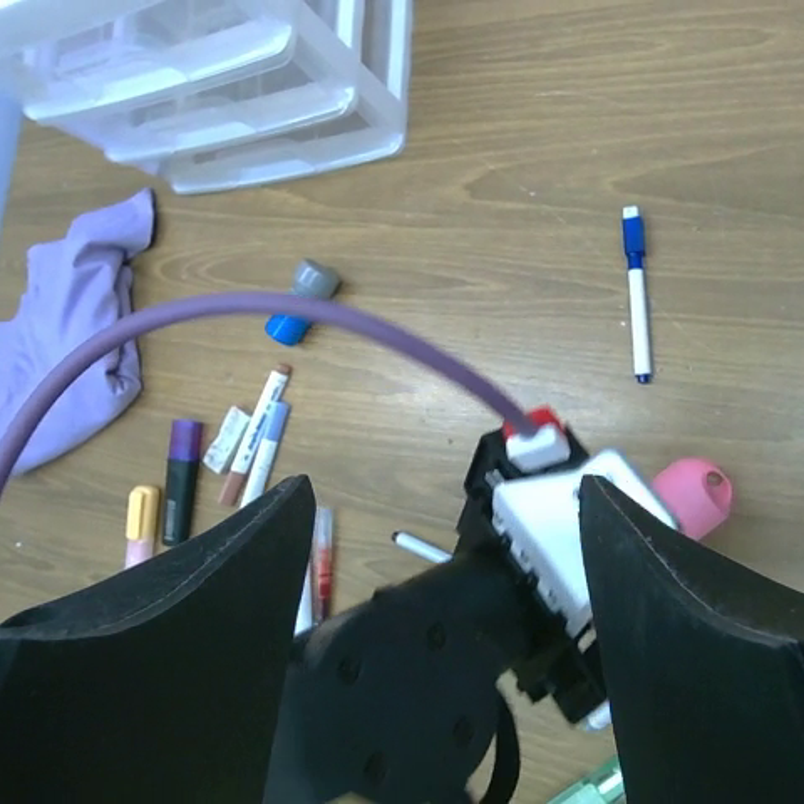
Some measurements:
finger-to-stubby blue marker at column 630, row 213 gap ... 32 centimetres
